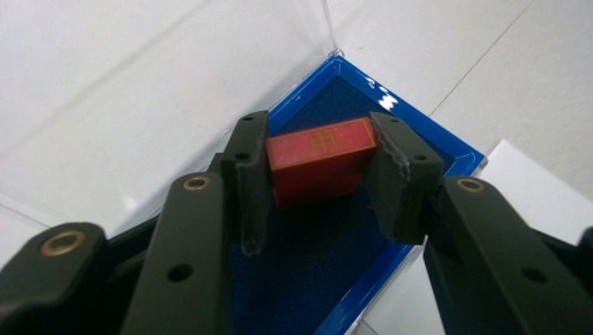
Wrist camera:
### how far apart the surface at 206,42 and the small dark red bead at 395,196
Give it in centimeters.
No small dark red bead in view.

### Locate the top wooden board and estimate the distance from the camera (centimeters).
Not in this picture.

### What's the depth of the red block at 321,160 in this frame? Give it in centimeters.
8.2

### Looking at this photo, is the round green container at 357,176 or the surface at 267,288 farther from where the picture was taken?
Not in the image.

